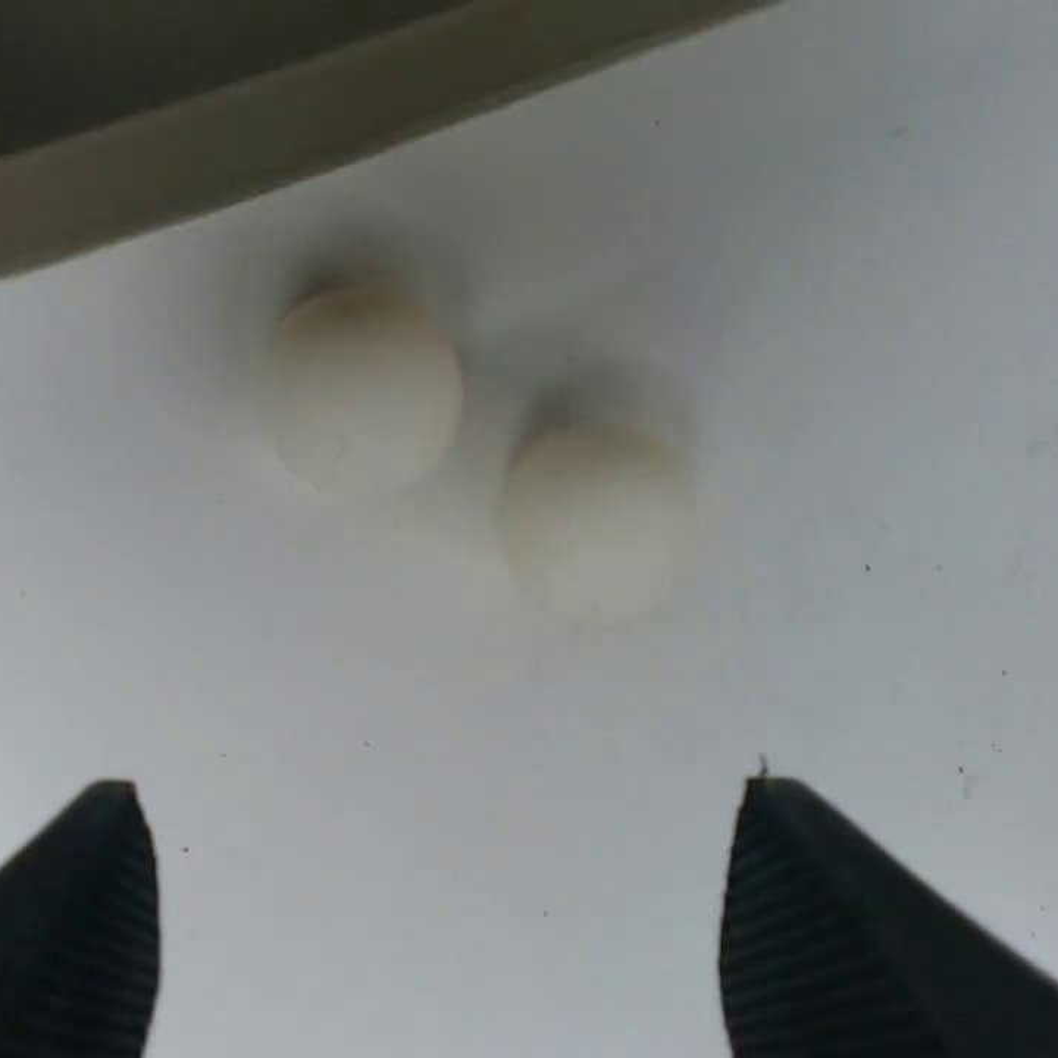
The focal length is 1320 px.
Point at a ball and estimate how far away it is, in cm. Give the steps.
Pixel: (365, 362)
Edges: (346, 289), (381, 494)
Size in pixels = sqrt((381 - 346)^2 + (494 - 289)^2) = 208 px
Physical size: about 3.9 cm
Distance from the camera = focal length * physical size / size in pixels = 1320 * 3.9 / 208 = 24.8 cm
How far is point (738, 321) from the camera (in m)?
0.294
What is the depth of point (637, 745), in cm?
29.3
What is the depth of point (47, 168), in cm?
17.3
